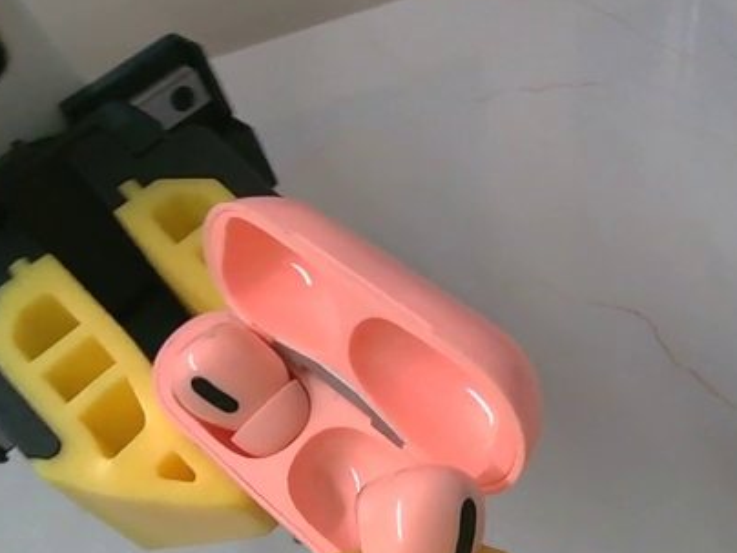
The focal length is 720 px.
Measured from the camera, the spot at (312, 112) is 21.7 in away.
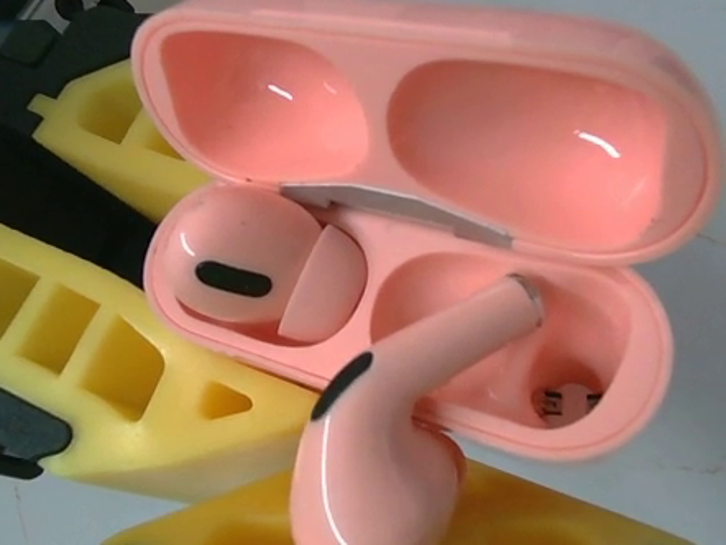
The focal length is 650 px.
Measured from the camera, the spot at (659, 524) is 9.6 in away.
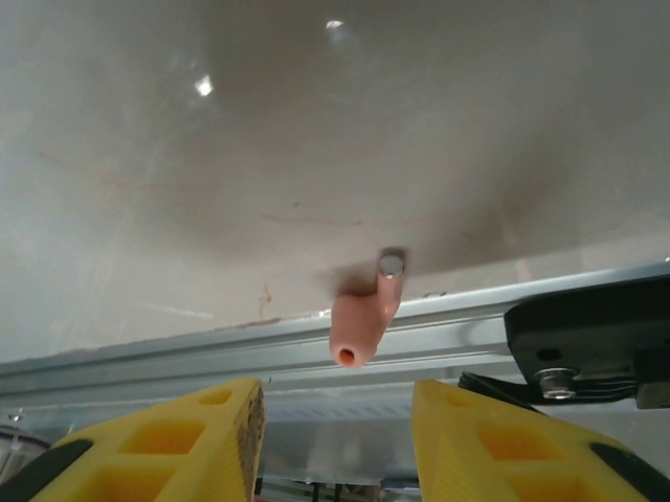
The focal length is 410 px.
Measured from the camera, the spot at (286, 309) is 4.9 in away.
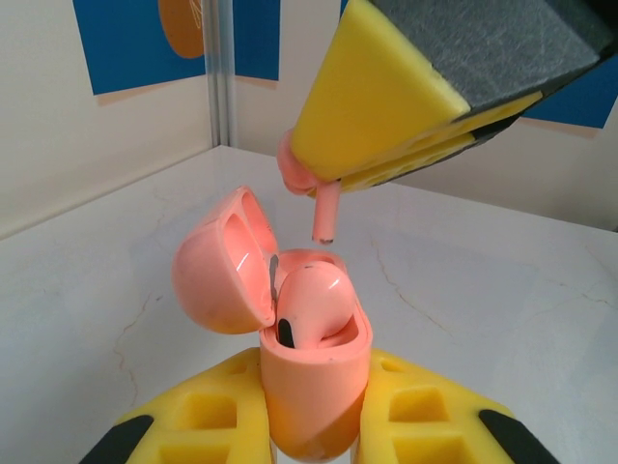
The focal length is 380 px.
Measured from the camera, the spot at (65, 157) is 20.1 in away.
